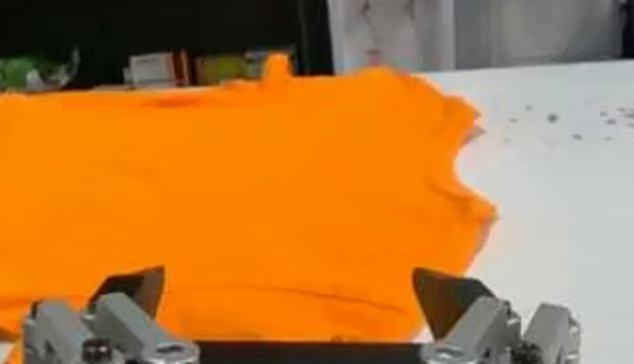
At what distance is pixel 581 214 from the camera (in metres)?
0.39

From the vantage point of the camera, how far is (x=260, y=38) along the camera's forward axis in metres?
1.98

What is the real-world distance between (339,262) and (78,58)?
1.94 metres

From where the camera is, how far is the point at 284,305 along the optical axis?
1.068 feet

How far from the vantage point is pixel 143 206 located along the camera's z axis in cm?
45.0

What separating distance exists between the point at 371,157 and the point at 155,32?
1696mm

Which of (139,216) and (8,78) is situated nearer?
(139,216)

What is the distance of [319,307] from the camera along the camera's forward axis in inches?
12.64

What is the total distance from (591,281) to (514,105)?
262 mm

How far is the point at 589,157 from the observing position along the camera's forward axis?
1.492 ft

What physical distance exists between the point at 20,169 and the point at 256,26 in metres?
1.51

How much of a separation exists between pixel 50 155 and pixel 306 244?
295mm

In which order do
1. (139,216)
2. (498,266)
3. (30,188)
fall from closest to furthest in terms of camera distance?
(498,266) < (139,216) < (30,188)

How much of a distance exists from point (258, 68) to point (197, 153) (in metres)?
1.42

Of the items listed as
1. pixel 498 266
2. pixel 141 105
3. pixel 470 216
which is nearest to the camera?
pixel 498 266

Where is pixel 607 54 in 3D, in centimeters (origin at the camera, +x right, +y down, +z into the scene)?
(82.1, -36.7, 189.8)

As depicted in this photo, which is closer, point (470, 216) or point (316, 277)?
point (316, 277)

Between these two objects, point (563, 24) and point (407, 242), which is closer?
point (407, 242)

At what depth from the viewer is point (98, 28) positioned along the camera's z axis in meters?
2.05

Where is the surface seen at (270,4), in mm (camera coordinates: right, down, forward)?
(-144, -539, 1933)

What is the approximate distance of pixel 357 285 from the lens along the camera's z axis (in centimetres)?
34.0

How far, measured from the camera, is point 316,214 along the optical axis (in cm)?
41.6

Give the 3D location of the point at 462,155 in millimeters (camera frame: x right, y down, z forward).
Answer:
(104, -20, 479)
